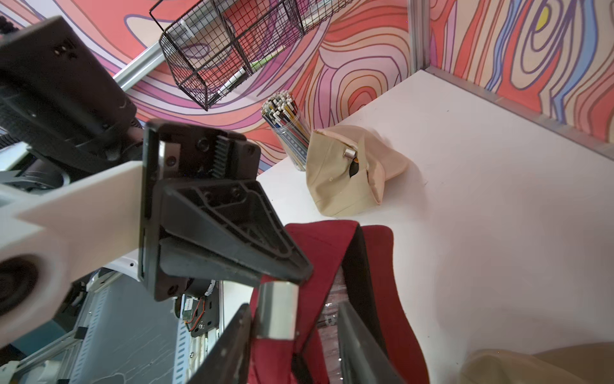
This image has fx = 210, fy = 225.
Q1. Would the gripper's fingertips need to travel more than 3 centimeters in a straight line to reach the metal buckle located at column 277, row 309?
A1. No

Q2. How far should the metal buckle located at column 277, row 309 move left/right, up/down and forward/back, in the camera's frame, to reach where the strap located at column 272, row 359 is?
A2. 0.1 centimeters left, 1.4 centimeters down and 0.6 centimeters back

